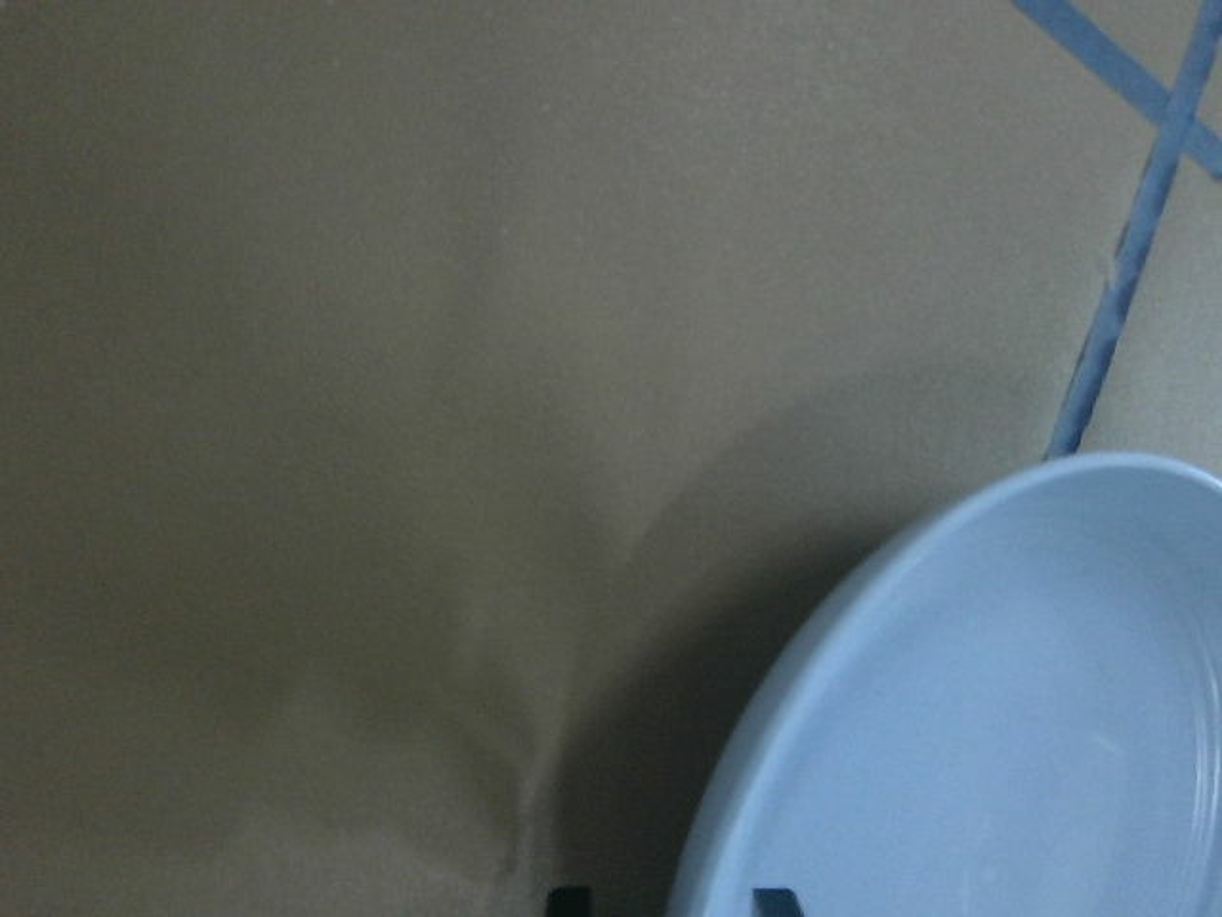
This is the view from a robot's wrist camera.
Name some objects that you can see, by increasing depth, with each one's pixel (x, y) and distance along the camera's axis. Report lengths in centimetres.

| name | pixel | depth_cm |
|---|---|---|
| blue tape | [1127, 86] | 22.7 |
| blue tape | [1179, 119] | 23.6 |

